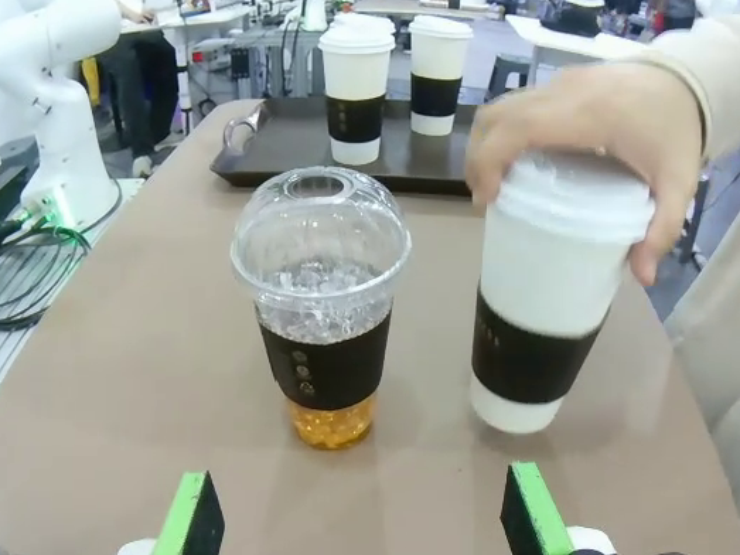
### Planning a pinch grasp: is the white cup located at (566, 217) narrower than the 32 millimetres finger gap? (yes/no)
No

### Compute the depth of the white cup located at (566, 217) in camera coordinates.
About 8.6 inches

